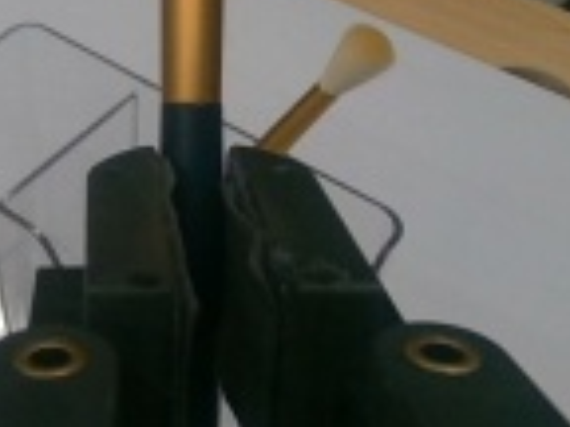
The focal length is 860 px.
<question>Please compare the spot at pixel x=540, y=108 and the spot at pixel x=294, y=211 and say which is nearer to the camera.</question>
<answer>the spot at pixel x=294, y=211</answer>
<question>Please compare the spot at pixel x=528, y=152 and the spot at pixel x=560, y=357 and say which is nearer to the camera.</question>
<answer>the spot at pixel x=560, y=357</answer>
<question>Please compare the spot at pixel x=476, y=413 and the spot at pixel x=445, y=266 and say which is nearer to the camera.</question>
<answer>the spot at pixel x=476, y=413</answer>
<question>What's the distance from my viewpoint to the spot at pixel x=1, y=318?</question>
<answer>approximately 9.6 inches</answer>
